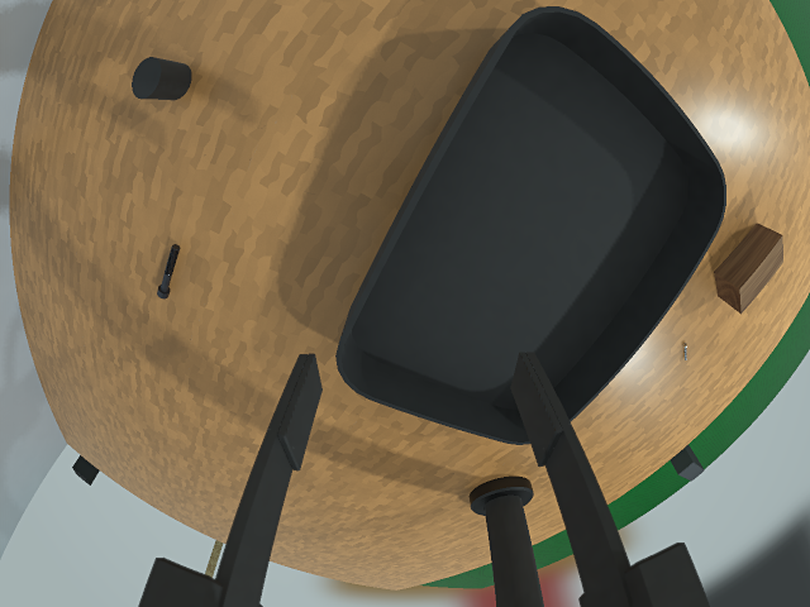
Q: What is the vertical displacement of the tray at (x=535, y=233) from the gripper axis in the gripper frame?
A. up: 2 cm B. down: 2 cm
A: A. up: 2 cm
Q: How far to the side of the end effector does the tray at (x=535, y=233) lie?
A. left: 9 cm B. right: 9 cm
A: B. right: 9 cm
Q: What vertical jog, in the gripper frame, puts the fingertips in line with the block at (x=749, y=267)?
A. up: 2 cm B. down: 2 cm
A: A. up: 2 cm
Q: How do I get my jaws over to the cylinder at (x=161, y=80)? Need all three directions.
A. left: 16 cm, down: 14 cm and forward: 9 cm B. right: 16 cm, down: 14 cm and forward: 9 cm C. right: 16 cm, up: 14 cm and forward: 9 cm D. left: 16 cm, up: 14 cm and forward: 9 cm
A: D. left: 16 cm, up: 14 cm and forward: 9 cm
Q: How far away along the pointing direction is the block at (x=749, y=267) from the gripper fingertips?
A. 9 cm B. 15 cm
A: A. 9 cm
